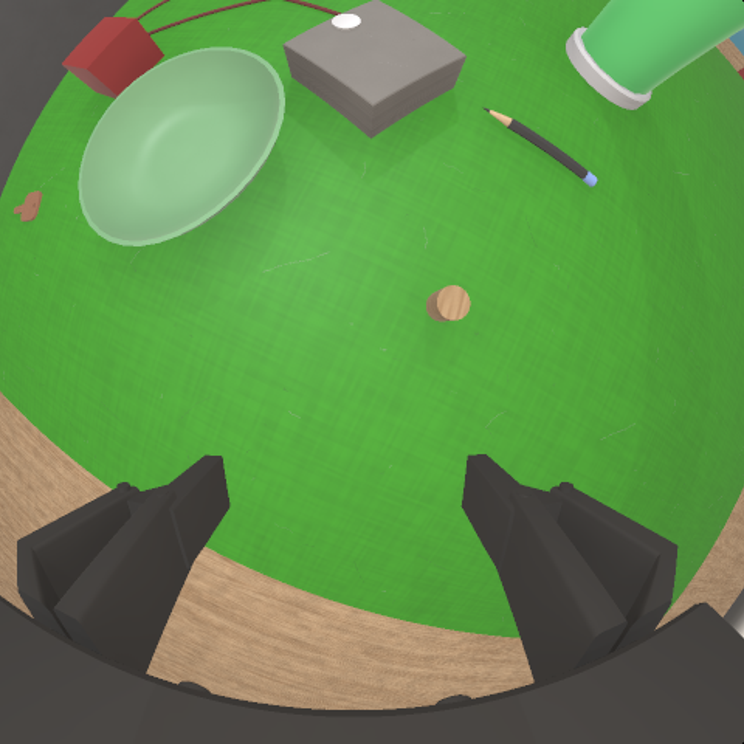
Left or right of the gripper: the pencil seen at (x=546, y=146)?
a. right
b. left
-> a. right
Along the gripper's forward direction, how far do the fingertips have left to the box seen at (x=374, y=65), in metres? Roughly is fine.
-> 0.04 m
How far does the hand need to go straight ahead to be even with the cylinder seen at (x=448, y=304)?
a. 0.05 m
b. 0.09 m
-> a. 0.05 m
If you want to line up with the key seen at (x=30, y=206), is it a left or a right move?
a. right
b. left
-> b. left
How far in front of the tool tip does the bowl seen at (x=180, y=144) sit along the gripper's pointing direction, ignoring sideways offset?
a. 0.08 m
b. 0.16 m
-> a. 0.08 m
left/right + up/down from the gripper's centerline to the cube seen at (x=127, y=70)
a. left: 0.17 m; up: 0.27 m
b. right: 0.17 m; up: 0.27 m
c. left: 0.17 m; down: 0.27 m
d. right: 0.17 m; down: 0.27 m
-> a. left: 0.17 m; up: 0.27 m
